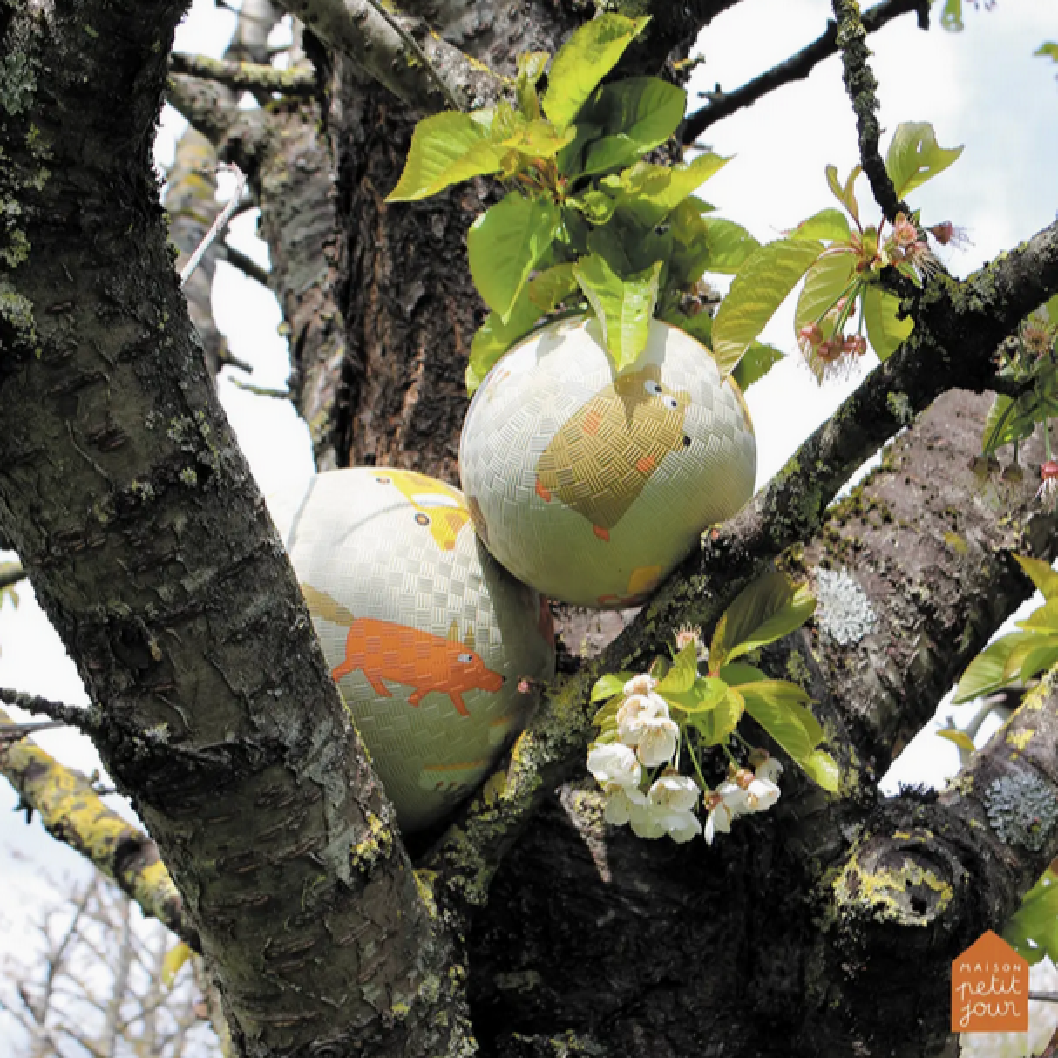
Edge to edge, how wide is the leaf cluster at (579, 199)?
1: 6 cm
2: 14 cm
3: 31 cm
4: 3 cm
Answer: 2
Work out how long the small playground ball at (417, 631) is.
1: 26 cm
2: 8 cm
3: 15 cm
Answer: 3
